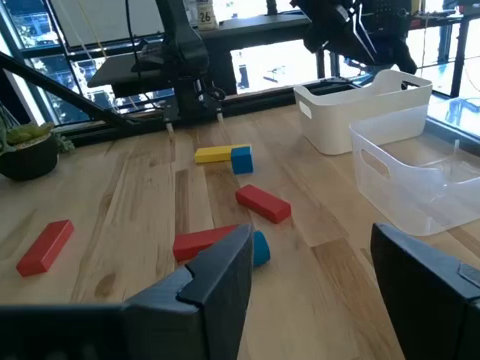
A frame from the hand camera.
### In order to align with the white bin located at x=329, y=111, should the arm translate left or right?
right

### How far the fingers are from the red bar block located at x=35, y=263 (cm)? Roughly is fine. Number only.
35

### Fingertips to the blue block located at x=240, y=153: how far (cm)? Roughly is fine. Number only.
38

### How far does the hand have to reach forward to get level with the white bin located at x=329, y=111 (cm)? Roughly is fine. Number only.
37

### How far from the camera would you say the yellow block located at x=213, y=154 is (cm)? Roughly is fine. Number only.
52

### What is the lateral distance, with direction, from the gripper tips to the yellow block located at x=213, y=154 (cm)? Roughly is fine.
left: 12

